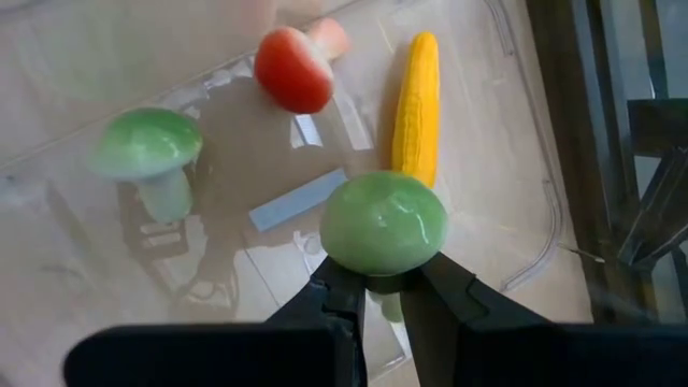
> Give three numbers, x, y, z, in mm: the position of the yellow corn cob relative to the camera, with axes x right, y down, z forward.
(26, -23, 126)
